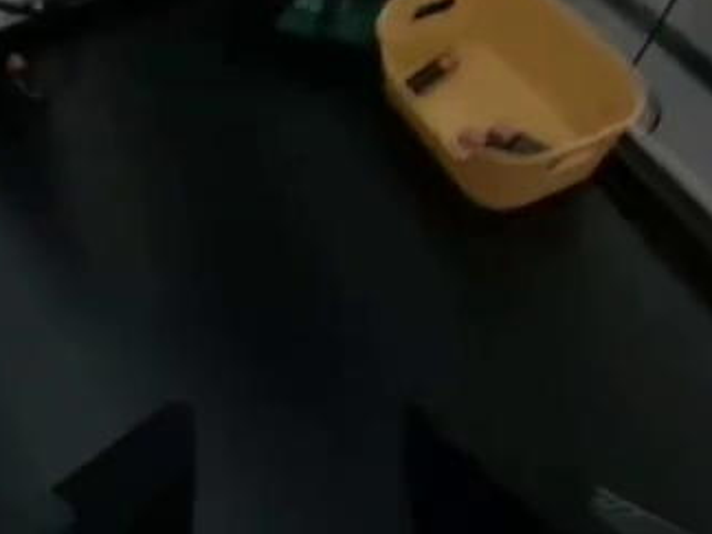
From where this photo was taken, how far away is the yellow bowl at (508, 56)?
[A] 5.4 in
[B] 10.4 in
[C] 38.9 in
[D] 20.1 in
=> D
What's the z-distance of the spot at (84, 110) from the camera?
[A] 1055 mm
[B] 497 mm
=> B
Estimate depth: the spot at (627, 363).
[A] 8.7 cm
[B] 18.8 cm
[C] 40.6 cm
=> C
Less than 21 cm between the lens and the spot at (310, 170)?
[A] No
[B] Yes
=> A
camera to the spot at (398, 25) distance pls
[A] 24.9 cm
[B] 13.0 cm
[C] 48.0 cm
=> C
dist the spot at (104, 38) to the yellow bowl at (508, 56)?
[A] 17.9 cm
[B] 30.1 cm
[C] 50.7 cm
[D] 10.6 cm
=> B
